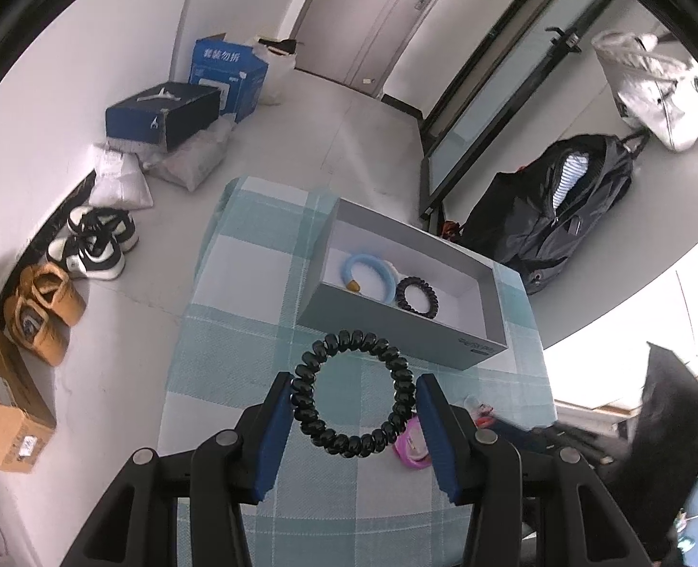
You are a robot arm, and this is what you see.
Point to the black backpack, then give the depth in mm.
561,212, 449 mm

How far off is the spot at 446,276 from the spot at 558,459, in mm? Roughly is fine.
267

